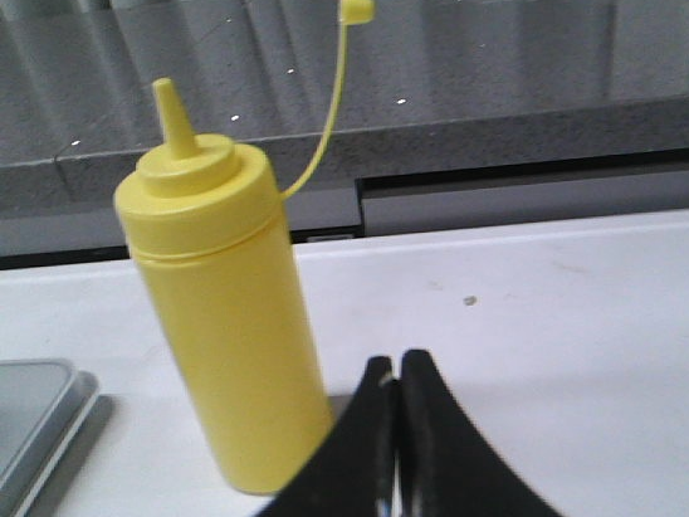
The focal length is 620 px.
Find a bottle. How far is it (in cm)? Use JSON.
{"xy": [199, 208], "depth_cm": 21.9}
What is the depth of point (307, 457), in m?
0.29
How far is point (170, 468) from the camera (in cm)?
33.3
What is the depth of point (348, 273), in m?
0.46
